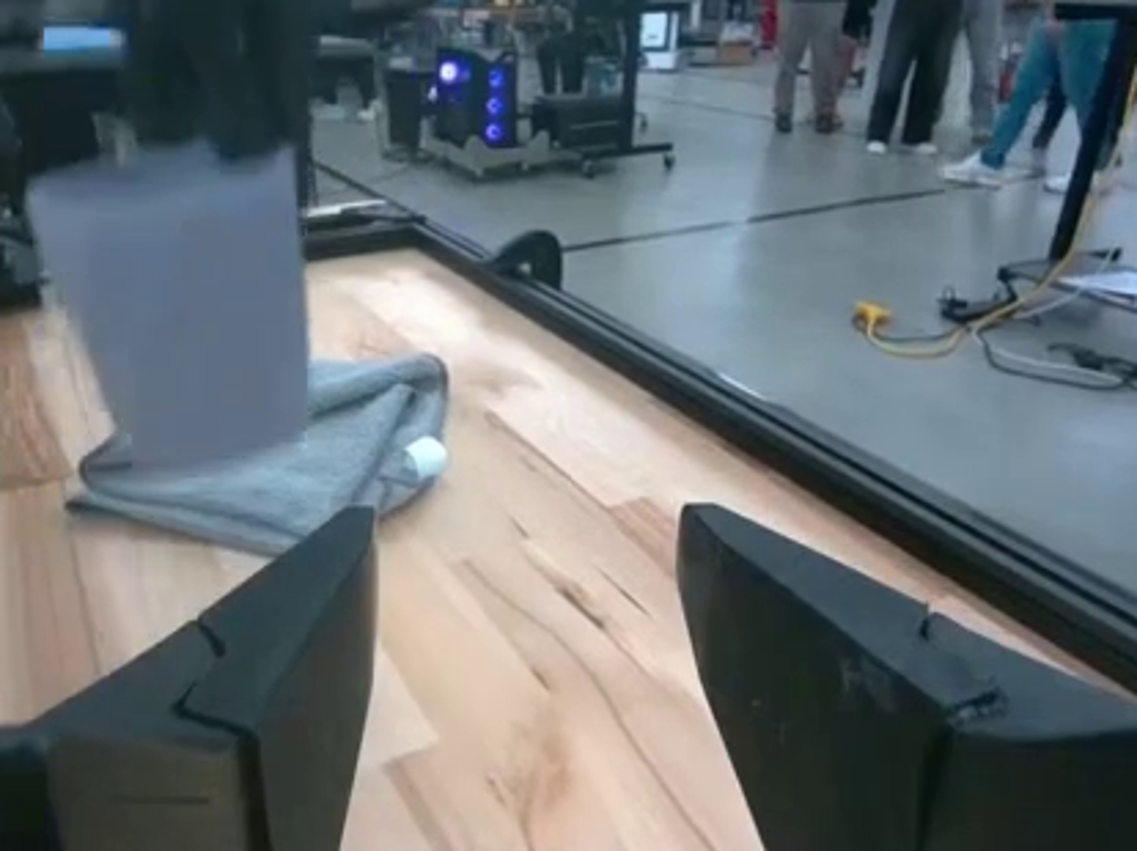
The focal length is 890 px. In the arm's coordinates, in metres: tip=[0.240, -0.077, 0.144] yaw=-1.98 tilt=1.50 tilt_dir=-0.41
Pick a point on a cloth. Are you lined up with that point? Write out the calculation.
Cloth: at (265, 498)
Going straight down, the gripper lands: below the picture
Gap right in the picture ≈ -0.087 m
Gap up in the picture ≈ 0.261 m
Picture right, in the arm's axes = (cos(yaw), sin(yaw)) = (cos(-1.98), sin(-1.98)) = (-0.398, -0.917)
Picture up, in the arm's axes = (-sin(yaw), cos(yaw)) = (0.917, -0.398)
Move = gap right * picture right + gap up * picture up = -0.087 * (-0.398, -0.917) + 0.261 * (0.917, -0.398) = (0.274, -0.024) m
Goal = tip + move = (0.240, -0.077) + (0.274, -0.024) = (0.514, -0.101) m
Distance to move = sqrt(0.274^2 + (-0.024)^2) = 0.275 m
Lined up (within 0.02 m)? 0.275 >= 0.02, so no
